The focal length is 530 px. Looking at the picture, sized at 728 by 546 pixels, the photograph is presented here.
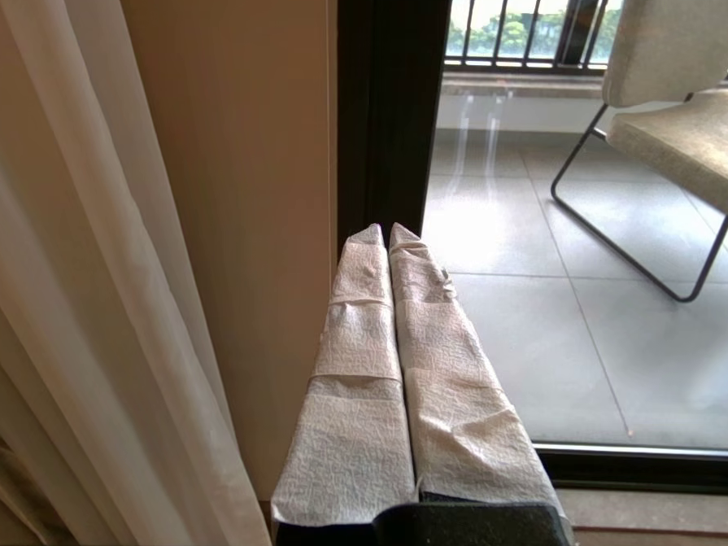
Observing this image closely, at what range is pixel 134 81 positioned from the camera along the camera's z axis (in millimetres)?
379

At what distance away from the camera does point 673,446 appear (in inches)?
48.25

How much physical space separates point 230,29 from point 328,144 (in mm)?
130

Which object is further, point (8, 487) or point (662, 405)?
point (662, 405)

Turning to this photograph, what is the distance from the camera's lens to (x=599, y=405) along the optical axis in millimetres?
1333

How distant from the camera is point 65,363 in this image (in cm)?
44.4

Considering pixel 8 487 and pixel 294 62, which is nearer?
pixel 294 62

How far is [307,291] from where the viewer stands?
2.091ft

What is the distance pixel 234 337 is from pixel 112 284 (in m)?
0.276

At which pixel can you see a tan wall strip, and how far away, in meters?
[250, 177], 0.537 meters

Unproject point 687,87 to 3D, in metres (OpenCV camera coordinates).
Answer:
(1.026, -0.587, 1.734)

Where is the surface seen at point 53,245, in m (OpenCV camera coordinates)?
(-0.235, -0.020, 0.396)

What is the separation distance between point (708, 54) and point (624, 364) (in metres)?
1.050

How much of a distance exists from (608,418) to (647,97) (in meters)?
1.008

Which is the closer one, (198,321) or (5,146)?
(5,146)

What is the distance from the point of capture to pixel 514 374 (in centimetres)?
139.6

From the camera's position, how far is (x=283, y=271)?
2.023 feet

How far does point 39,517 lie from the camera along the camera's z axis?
0.671 m
